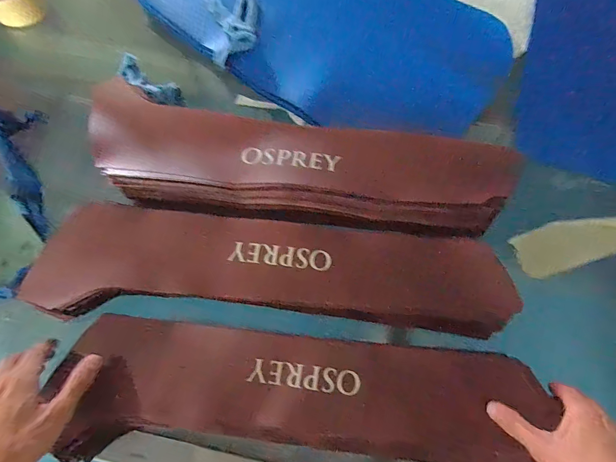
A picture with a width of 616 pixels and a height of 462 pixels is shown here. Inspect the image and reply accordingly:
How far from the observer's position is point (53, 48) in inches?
30.33

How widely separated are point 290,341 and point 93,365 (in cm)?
21.1

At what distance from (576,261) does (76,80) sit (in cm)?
106.8

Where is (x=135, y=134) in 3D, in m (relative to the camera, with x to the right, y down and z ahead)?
(-0.220, -0.123, 0.452)

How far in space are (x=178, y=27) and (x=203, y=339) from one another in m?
0.537

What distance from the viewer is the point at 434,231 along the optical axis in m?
0.451

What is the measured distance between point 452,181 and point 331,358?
265mm

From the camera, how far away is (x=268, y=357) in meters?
0.398

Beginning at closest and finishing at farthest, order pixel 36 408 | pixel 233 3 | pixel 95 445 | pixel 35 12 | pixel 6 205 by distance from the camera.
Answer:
pixel 36 408 → pixel 95 445 → pixel 6 205 → pixel 233 3 → pixel 35 12

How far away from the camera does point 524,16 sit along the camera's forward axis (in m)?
0.654

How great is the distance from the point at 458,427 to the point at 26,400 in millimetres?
454

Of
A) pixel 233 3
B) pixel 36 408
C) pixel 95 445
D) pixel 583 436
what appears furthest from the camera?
pixel 233 3

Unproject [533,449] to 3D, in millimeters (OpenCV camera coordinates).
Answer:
(218, 211, 322)

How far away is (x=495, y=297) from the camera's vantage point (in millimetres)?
422

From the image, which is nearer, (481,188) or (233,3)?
(481,188)

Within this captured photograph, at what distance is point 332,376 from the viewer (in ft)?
1.271

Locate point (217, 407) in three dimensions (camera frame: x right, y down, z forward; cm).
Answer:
(-10.2, 20.1, 39.2)

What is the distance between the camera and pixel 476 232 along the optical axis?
1.412 feet

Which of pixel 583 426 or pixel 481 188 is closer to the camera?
pixel 583 426

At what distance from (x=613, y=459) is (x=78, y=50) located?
3.684 ft

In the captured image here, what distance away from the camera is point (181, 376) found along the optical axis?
0.399m

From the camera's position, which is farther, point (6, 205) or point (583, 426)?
point (6, 205)

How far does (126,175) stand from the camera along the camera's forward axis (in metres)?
0.443
